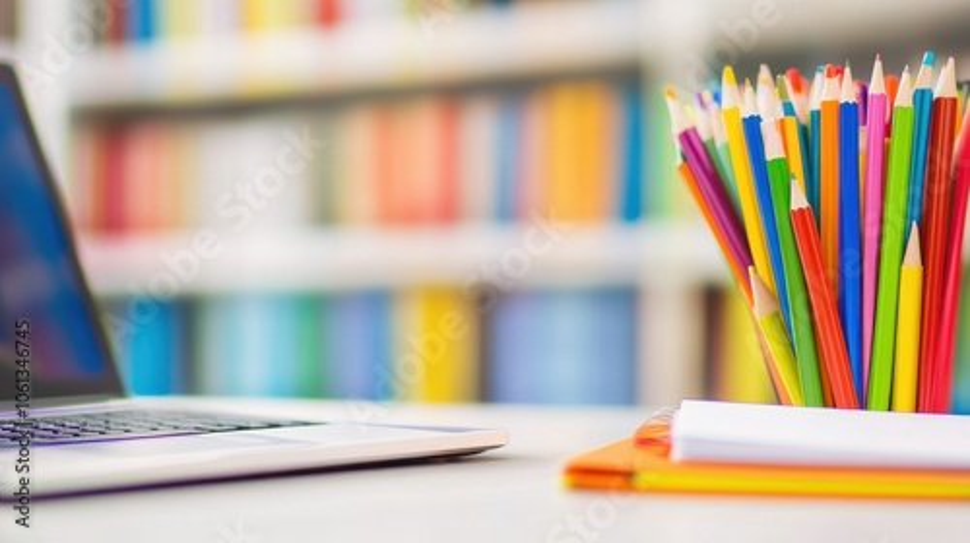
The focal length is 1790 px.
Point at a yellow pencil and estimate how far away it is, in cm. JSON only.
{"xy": [745, 177], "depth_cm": 82.0}
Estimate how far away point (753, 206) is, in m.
0.817
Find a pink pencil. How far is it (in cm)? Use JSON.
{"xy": [873, 204], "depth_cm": 79.8}
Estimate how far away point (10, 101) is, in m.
0.984
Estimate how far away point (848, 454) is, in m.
0.668
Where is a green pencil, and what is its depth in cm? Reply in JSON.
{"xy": [891, 247], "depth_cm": 79.4}
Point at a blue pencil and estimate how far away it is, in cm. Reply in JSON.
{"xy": [850, 223], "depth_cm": 80.2}
